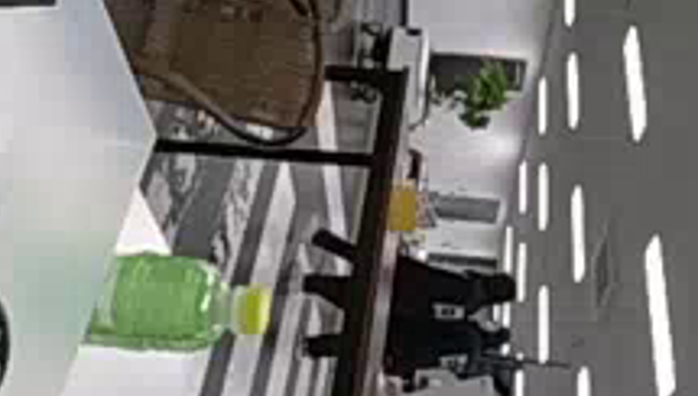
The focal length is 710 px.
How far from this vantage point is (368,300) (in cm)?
135.5

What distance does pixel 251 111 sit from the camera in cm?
178.6

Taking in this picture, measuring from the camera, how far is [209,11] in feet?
5.877

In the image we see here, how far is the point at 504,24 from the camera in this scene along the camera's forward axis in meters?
10.650

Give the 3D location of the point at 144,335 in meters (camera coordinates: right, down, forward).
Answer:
(-0.125, 0.085, 0.433)

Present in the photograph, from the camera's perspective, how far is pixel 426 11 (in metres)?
10.953

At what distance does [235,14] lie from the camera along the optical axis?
1807 mm

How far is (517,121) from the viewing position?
32.114 feet

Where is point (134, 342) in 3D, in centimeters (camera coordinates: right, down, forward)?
(-13.2, 9.0, 43.7)

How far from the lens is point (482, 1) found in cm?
1075.9

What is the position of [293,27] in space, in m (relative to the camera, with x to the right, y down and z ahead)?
(-0.132, -0.416, 1.773)

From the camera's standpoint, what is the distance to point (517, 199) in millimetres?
9564
